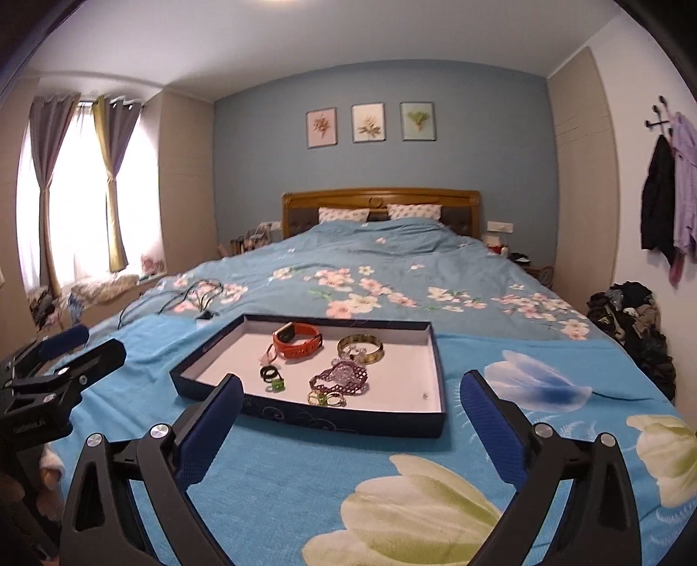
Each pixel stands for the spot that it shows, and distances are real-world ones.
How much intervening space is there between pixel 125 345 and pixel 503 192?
2.62 metres

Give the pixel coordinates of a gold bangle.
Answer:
(361,347)

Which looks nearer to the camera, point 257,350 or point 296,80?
point 257,350

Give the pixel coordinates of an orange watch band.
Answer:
[299,341]

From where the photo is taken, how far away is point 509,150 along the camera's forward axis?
180.9 cm

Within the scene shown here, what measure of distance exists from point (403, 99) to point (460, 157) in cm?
74.5

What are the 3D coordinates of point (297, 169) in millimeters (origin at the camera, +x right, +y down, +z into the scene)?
(-512, -1285, 2347)

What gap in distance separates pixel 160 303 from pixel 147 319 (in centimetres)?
43.3

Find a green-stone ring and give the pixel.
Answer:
(277, 383)

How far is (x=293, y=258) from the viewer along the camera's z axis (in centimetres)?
116.1

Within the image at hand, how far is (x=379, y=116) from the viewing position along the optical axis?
6.548 ft

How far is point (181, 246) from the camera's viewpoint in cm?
227.1

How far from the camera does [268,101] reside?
213.9 cm

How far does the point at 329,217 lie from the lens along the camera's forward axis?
2.22 meters

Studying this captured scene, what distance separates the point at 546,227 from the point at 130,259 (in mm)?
3967

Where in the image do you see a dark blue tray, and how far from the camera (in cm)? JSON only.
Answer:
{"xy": [304, 418], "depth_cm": 22.5}

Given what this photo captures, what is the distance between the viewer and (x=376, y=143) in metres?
2.10

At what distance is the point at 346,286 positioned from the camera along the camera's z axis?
0.80 meters

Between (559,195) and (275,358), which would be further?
(559,195)

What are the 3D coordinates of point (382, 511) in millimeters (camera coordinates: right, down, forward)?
(23, 147, 144)

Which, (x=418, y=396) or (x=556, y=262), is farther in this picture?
(x=556, y=262)

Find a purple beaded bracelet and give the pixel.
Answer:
(342, 376)
